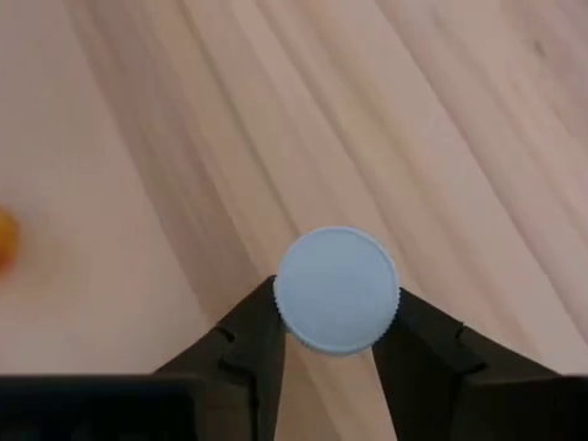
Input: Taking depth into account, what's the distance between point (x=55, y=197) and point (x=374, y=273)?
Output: 0.148 m
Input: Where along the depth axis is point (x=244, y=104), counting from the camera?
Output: 0.189 m
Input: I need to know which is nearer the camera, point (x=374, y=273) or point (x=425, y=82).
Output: point (x=374, y=273)
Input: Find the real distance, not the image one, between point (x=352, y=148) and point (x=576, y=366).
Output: 0.137 m
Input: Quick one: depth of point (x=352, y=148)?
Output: 0.188 m
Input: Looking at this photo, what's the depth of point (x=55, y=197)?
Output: 0.170 m
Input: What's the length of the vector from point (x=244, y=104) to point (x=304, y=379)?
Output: 0.125 m
